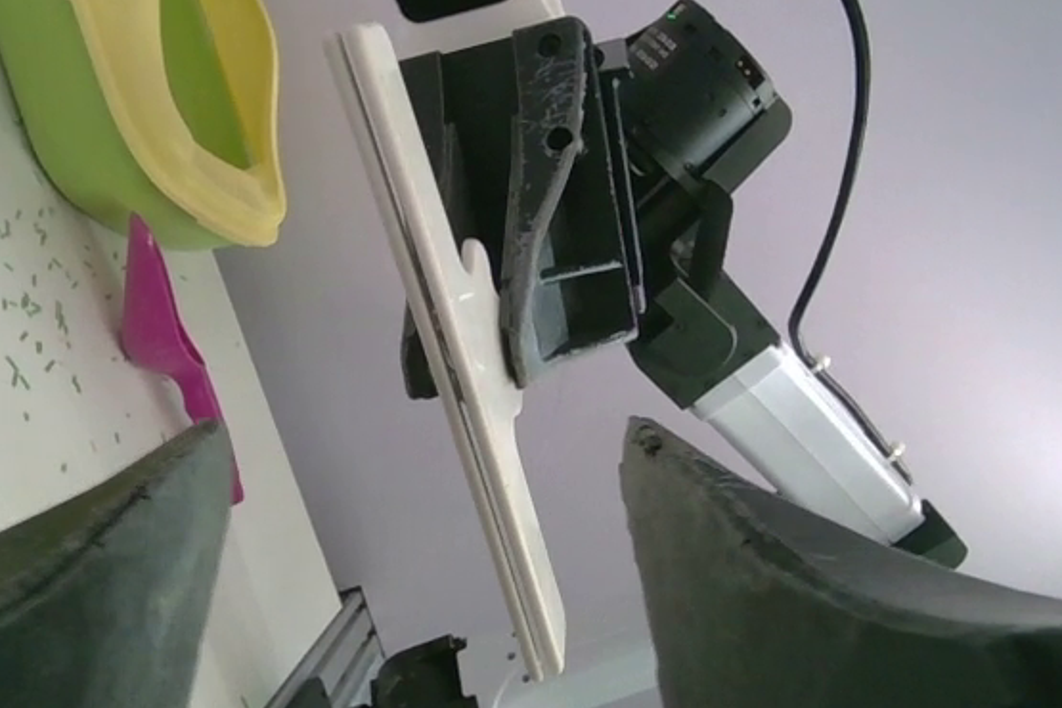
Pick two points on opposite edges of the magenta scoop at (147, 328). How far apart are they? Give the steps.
True size ~ 4.3 cm
Endpoints: (121, 339), (178, 317)
Apparent size = sqrt((178 - 121)**2 + (339 - 317)**2) = 61 px
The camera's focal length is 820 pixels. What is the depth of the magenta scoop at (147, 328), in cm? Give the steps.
Depth = focal length * true size / apparent size = 820 * 4.3 / 61 = 57.8 cm
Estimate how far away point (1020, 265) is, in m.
0.800
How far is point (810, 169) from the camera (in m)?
0.824
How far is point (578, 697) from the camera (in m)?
0.513
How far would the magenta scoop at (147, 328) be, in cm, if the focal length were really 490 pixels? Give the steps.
Depth = focal length * true size / apparent size = 490 * 4.3 / 61 = 34.5 cm
